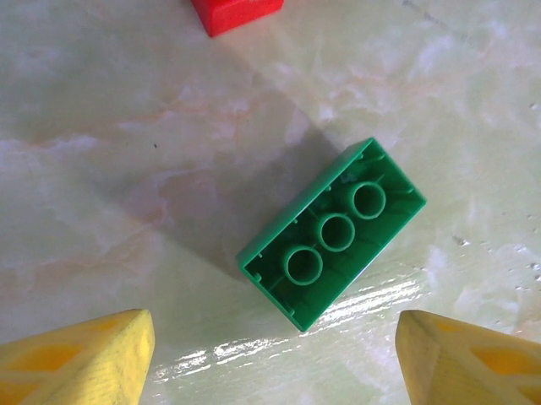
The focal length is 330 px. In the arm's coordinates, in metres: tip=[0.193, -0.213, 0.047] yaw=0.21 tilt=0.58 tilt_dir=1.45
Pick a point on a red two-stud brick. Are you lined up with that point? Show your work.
Red two-stud brick: at (221, 16)
Spot straight below the gripper: (260, 288)
Error right in the picture ≈ -0.017 m
Error up in the picture ≈ 0.095 m
Picture right, in the arm's axes = (cos(yaw), sin(yaw)) = (cos(0.21), sin(0.21)) = (0.978, 0.208)
Picture up, in the arm's axes = (-sin(yaw), cos(yaw)) = (-0.208, 0.978)
Move = error right × picture right + error up × picture up = -0.017 × (0.978, 0.208) + 0.095 × (-0.208, 0.978) = (-0.036, 0.089) m
Goal = tip + move = (0.193, -0.213) + (-0.036, 0.089) = (0.157, -0.124) m
Distance to move = √((-0.036)² + 0.089²) = 0.096 m
Lined up (within 0.02 m)? 0.096 ≥ 0.02, so no
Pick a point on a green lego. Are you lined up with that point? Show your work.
Green lego: at (330, 234)
Spot straight below the gripper: (260, 288)
Error right in the picture ≈ 0.026 m
Error up in the picture ≈ 0.019 m
Picture right, in the arm's axes = (cos(yaw), sin(yaw)) = (cos(0.21), sin(0.21)) = (0.978, 0.208)
Picture up, in the arm's axes = (-sin(yaw), cos(yaw)) = (-0.208, 0.978)
Move = error right × picture right + error up × picture up = 0.026 × (0.978, 0.208) + 0.019 × (-0.208, 0.978) = (0.021, 0.024) m
Goal = tip + move = (0.193, -0.213) + (0.021, 0.024) = (0.214, -0.189) m
Distance to move = √(0.021² + 0.024²) = 0.032 m
Lined up (within 0.02 m)? 0.032 ≥ 0.02, so no
